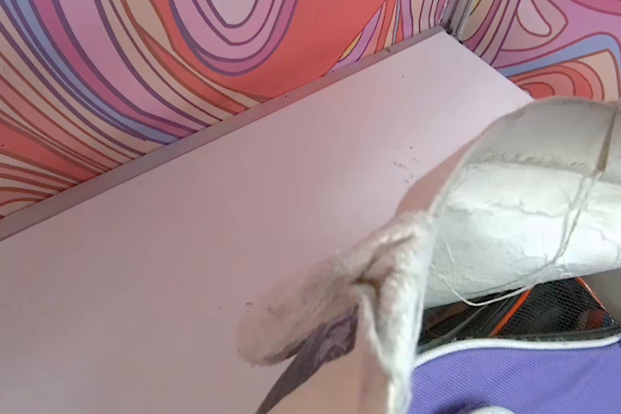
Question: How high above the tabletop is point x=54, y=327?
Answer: 0.0 centimeters

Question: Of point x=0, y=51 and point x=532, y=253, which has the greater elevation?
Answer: point x=532, y=253

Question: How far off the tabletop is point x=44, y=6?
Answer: 15.9 centimeters

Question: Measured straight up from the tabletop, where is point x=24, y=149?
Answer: 4.6 centimeters

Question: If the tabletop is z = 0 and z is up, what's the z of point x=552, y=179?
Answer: 26.7 centimeters

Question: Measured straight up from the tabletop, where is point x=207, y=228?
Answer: 0.0 centimeters

